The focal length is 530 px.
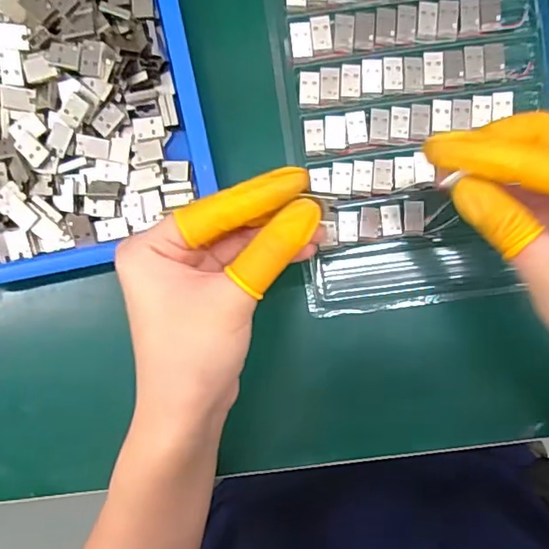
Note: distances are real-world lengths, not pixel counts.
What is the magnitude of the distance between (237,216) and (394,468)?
0.777ft

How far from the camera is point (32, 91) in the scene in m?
0.336

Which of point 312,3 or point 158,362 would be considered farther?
point 312,3

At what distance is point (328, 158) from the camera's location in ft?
1.088

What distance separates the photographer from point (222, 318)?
0.234m

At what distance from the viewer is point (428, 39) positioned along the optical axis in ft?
1.075

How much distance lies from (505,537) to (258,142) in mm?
281

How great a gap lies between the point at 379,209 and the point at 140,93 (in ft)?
0.500

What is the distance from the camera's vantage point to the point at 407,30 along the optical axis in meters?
0.329

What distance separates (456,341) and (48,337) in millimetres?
284

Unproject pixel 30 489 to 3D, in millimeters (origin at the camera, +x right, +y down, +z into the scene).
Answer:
(-157, 144, 354)

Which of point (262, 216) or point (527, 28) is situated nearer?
point (262, 216)

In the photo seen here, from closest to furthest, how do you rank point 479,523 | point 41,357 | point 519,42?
point 479,523, point 519,42, point 41,357

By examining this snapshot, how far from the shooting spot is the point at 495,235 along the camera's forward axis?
0.223m

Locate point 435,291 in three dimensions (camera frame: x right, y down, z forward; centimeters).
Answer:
(10.3, 1.3, 32.1)

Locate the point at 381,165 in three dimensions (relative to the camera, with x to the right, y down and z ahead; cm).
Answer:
(6.8, -6.3, 32.5)

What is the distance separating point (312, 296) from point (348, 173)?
0.077m

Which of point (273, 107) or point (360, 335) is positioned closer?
point (273, 107)

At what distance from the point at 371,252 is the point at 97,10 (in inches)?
7.85

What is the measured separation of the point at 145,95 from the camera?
33.5cm

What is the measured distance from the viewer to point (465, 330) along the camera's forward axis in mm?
379

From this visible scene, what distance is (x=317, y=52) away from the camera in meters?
0.336

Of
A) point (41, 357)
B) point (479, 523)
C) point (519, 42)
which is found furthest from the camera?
point (41, 357)
